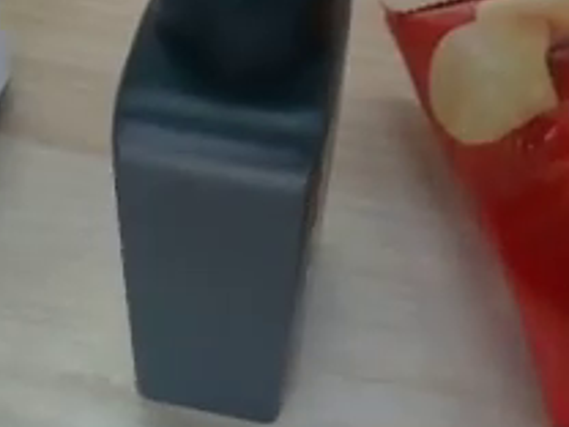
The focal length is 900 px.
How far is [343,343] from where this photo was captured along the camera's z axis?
0.23 m

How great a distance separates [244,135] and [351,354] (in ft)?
0.36

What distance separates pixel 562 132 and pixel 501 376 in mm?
63

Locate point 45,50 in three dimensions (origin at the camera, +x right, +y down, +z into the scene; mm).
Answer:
(-81, -54, 288)

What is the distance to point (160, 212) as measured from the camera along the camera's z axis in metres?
0.15

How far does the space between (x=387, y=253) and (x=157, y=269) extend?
103 millimetres

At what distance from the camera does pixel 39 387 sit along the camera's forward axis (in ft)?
0.71

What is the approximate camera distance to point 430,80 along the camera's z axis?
0.819 feet

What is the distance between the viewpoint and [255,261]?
158 millimetres

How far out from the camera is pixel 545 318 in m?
0.21

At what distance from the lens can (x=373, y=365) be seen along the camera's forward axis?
0.23 metres

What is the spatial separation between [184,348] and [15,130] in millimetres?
112

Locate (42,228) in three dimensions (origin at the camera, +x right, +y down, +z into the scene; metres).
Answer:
(-0.069, 0.004, 0.245)

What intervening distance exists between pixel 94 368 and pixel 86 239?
39mm

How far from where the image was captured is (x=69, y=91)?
278mm

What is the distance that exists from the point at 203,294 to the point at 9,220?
9.9 centimetres

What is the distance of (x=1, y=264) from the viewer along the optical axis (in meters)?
0.24

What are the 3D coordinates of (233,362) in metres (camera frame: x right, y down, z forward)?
(-0.012, 0.031, 0.191)
